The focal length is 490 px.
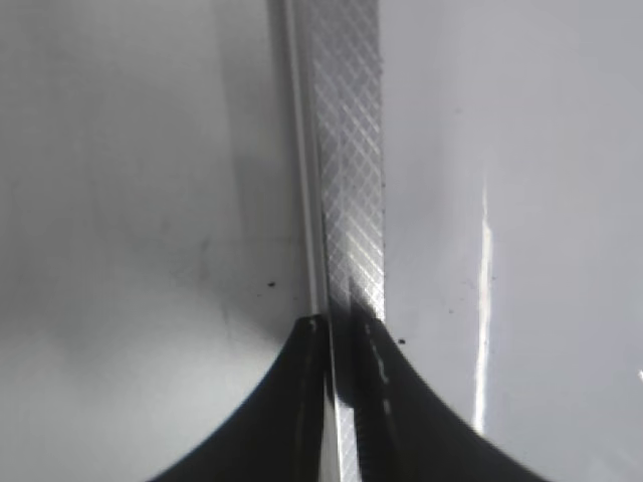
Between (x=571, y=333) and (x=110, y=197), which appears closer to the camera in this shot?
(x=110, y=197)

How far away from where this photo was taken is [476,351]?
14.2cm

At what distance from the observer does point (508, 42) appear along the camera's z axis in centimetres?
11.6

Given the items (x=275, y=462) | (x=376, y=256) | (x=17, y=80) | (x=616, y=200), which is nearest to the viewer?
(x=275, y=462)

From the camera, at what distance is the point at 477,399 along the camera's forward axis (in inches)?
5.91

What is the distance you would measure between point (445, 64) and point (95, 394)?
11.3 cm

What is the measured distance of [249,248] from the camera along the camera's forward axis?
0.115 meters

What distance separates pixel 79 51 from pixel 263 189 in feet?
0.147

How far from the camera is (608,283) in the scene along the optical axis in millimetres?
148

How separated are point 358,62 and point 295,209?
3.5 cm

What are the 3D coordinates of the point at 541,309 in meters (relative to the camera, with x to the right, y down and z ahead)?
(0.064, 0.025, 0.144)

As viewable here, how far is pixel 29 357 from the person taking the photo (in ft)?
0.362

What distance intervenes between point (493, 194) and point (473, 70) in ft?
0.104

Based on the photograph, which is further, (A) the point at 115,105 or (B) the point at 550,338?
(B) the point at 550,338

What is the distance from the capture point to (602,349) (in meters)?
0.156

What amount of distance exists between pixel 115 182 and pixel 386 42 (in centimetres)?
6.5

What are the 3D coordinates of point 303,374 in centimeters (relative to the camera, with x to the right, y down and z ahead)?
(-0.3, 2.7, 9.0)

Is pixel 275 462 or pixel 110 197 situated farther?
pixel 110 197

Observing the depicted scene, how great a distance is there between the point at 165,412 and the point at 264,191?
63 mm

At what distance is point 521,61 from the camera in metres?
0.118

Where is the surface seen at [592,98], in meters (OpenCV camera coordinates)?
(0.069, -0.032, 0.128)

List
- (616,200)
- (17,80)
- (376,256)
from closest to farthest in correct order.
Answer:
(17,80) → (376,256) → (616,200)

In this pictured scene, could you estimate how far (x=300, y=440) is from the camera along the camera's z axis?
2.80 inches
